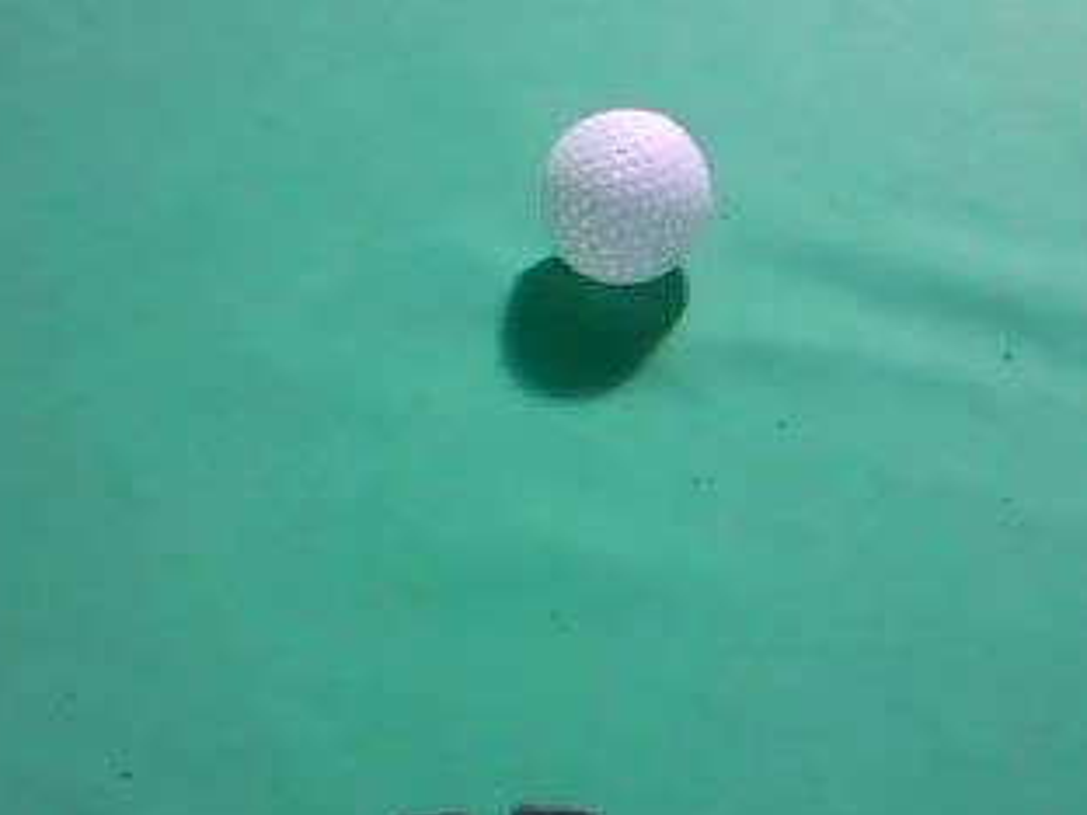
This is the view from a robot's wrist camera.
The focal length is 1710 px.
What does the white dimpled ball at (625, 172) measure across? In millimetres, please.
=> 37
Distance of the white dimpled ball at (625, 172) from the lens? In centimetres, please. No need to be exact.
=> 37
